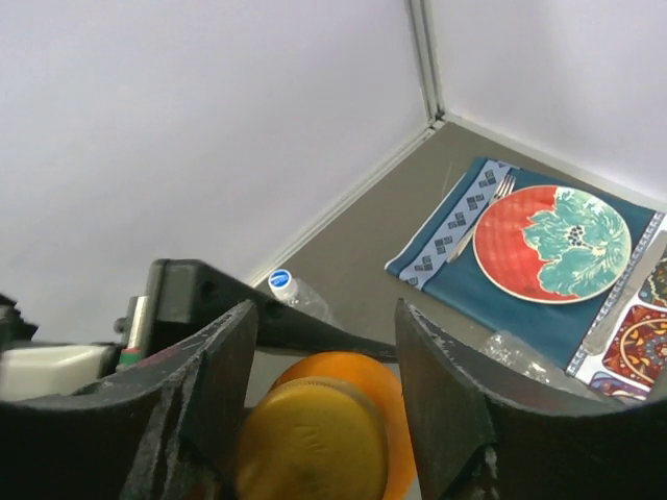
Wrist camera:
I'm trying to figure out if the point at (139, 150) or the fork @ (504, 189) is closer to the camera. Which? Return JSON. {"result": "point at (139, 150)"}
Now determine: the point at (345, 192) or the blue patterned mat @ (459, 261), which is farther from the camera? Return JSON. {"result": "point at (345, 192)"}
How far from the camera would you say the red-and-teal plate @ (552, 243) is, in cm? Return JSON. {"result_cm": 63.5}
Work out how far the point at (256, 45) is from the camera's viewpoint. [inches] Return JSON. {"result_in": 24.6}
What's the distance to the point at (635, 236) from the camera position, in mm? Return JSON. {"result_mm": 603}
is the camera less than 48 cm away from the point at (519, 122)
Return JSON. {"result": false}
